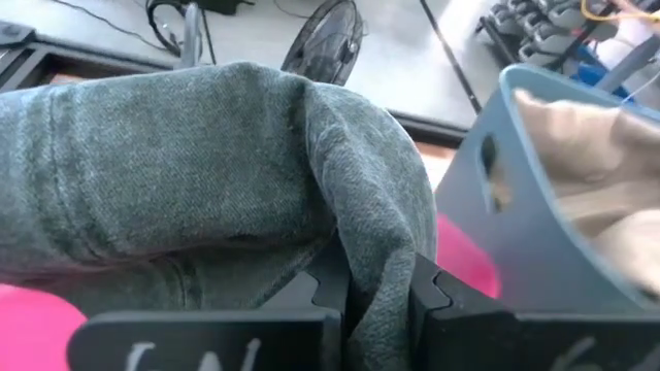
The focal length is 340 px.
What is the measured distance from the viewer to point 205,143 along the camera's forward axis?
112 millimetres

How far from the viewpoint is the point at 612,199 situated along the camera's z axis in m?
0.241

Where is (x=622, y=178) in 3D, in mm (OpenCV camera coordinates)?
(219, -8, 249)

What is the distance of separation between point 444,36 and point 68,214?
124.03 inches

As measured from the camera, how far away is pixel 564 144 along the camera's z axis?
0.832 ft

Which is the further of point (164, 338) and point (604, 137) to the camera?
point (604, 137)

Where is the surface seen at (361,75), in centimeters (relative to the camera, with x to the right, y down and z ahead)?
(17.8, -70.1, 206.8)

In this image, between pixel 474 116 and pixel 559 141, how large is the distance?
2.084m

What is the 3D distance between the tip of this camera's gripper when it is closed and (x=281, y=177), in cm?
3.6

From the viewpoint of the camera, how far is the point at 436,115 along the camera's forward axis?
201.9 centimetres

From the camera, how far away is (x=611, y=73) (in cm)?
223.4

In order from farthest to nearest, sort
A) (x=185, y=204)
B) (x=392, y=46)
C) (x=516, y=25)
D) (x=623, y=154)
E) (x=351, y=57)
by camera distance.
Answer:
1. (x=516, y=25)
2. (x=392, y=46)
3. (x=351, y=57)
4. (x=623, y=154)
5. (x=185, y=204)

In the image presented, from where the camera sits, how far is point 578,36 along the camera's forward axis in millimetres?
2403

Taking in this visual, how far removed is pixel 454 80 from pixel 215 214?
255.1 cm

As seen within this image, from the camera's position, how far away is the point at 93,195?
4.24 inches

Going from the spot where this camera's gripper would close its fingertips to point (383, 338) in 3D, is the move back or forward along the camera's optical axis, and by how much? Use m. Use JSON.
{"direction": "back", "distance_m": 0.041}

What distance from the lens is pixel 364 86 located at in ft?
6.568

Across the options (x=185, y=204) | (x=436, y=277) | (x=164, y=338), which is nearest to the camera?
(x=164, y=338)

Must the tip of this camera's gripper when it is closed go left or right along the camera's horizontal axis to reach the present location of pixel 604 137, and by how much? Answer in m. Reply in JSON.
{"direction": "right", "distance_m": 0.196}

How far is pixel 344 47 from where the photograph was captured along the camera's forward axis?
134.5 cm

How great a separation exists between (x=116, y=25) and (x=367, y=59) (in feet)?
4.695

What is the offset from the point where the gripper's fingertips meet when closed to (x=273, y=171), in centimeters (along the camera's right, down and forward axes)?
(-3.0, -2.5, 0.4)

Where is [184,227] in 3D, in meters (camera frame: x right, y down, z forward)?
(-0.049, 0.013, 0.111)

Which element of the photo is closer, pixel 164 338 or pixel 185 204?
pixel 164 338

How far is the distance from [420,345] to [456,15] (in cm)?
373.3

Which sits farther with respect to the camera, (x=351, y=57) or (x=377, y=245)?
(x=351, y=57)
